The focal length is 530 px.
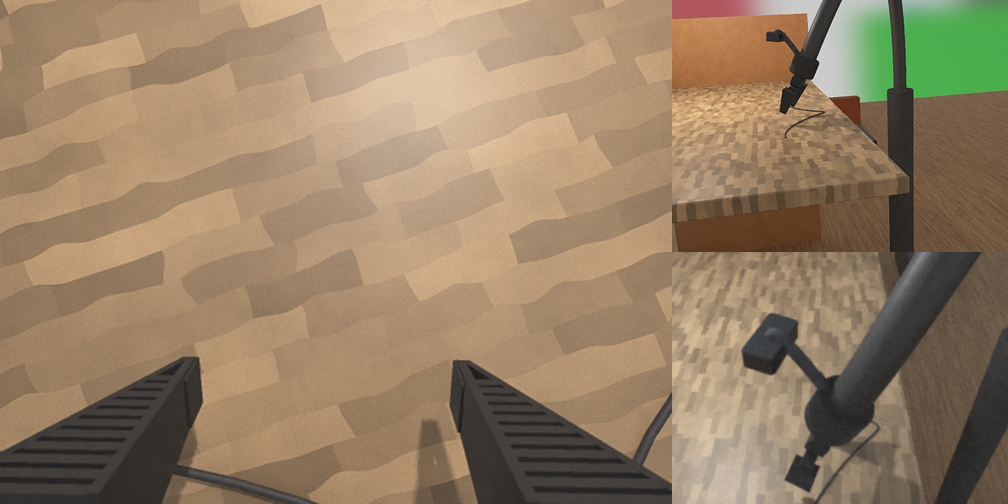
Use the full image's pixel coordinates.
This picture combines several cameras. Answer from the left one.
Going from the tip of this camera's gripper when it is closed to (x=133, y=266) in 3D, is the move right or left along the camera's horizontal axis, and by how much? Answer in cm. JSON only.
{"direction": "left", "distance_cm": 7.7}

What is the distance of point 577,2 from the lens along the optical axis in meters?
0.224

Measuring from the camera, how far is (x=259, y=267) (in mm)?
209

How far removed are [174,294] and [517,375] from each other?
0.135m

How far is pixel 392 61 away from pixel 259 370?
13.6 cm

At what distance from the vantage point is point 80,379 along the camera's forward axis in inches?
7.98

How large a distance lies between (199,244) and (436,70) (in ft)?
0.395

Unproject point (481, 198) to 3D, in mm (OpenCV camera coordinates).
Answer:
(58, -21, 212)

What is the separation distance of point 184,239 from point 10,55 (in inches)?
4.27

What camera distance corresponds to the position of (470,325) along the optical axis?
0.673 feet

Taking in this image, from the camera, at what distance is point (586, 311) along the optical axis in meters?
0.206

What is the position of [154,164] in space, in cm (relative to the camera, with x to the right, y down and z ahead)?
(-7.3, -3.5, 21.5)

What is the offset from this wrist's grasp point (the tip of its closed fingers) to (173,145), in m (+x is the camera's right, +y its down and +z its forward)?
(-0.063, -0.086, 0.043)

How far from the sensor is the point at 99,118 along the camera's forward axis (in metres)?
0.217

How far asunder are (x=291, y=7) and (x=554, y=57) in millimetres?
112

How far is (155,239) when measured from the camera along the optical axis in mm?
210

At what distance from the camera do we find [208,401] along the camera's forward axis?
20.1cm

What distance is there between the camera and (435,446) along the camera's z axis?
0.199 meters

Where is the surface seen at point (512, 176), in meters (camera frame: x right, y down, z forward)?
(0.071, -0.031, 0.213)

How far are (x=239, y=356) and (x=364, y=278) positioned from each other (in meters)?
0.057

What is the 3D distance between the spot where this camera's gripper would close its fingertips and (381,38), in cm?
14.2
